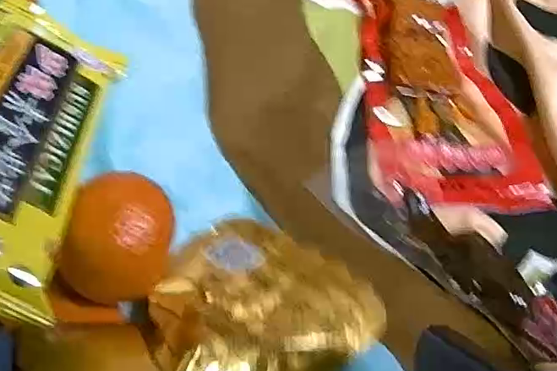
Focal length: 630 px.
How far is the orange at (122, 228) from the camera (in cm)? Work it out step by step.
Actual span ≈ 3.6 cm
Edges: (99, 305), (139, 174)
Span in pixels = √((139 − 99)² + (305 − 174)²) = 137 px
Depth = focal length × actual span / span in pixels = 630 × 3.6 / 137 = 16.6 cm
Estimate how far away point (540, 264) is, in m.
0.22
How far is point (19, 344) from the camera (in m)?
0.14
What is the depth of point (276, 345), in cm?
15.0
